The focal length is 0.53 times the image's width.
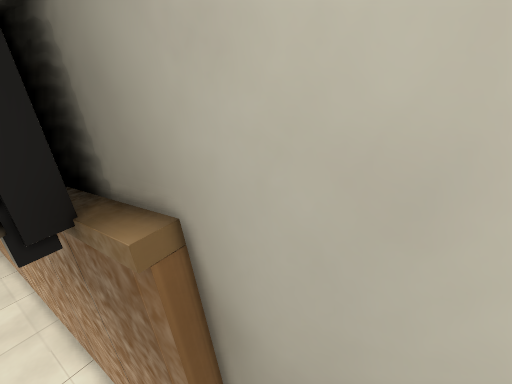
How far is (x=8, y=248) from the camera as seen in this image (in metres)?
0.468

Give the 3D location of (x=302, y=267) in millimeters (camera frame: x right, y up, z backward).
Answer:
(55, -89, -325)

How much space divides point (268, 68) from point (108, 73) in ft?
1.001

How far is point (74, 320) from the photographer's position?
115.2 cm

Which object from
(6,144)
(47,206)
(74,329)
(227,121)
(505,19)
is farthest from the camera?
(74,329)

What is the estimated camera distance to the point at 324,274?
308 millimetres

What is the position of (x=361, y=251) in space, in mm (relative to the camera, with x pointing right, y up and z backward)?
(102, -58, -268)

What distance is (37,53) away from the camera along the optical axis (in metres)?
0.571

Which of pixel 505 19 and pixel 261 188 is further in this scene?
pixel 261 188

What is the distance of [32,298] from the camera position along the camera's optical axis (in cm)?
171.1

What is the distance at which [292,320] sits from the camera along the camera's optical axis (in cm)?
37.2

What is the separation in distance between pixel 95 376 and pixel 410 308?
136.7 cm

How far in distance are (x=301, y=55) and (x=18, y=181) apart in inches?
19.56

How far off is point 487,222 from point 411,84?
111 mm

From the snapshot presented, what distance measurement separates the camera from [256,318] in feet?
1.394

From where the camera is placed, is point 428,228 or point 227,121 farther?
point 227,121

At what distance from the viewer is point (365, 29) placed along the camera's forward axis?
7.84 inches

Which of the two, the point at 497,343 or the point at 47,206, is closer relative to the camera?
the point at 497,343

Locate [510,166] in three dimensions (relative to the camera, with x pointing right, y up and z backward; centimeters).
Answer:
(16.3, 1.6, -17.7)

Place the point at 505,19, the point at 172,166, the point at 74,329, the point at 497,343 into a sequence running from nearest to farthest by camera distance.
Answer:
the point at 505,19 < the point at 497,343 < the point at 172,166 < the point at 74,329

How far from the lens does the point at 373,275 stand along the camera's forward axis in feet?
0.883

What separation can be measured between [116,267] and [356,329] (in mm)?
443

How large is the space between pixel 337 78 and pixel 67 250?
0.817m
